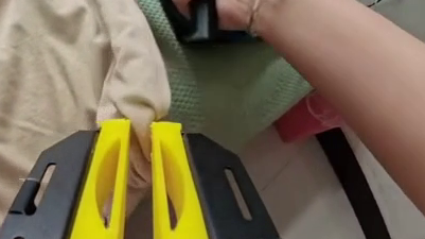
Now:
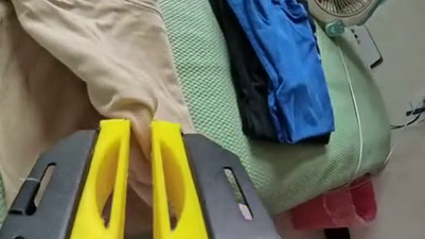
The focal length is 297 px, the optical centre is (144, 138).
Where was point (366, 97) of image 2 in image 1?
out of view
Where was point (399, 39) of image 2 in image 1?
out of view
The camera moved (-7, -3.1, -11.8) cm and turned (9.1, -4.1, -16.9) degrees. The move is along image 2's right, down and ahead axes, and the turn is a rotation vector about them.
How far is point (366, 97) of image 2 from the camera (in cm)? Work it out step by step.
In image 1: out of view, so can't triangulate
Estimated depth: about 80.1 cm
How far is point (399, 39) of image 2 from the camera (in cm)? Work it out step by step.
In image 1: out of view, so can't triangulate
Estimated depth: about 89.4 cm
